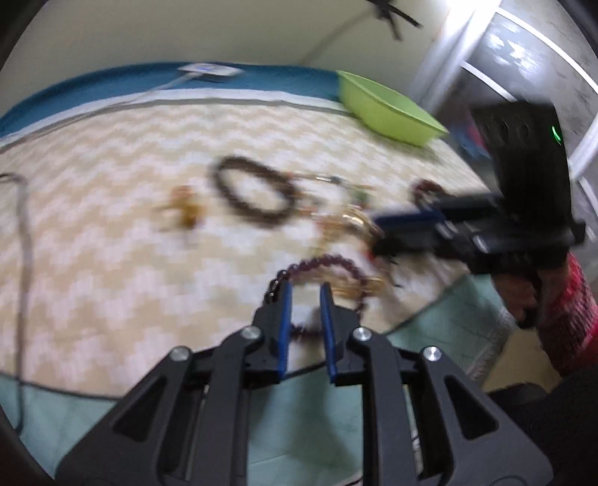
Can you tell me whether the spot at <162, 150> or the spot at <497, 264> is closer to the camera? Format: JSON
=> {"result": "spot at <497, 264>"}
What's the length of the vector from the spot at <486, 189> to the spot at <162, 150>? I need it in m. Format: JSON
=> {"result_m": 0.573}
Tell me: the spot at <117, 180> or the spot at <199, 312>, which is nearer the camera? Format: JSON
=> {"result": "spot at <199, 312>"}
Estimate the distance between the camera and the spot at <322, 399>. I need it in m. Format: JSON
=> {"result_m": 0.094}
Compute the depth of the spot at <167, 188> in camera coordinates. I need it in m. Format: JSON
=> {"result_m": 0.130}
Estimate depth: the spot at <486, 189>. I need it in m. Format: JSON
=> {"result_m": 0.379}
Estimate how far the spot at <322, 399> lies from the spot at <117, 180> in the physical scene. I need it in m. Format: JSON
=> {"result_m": 0.187}
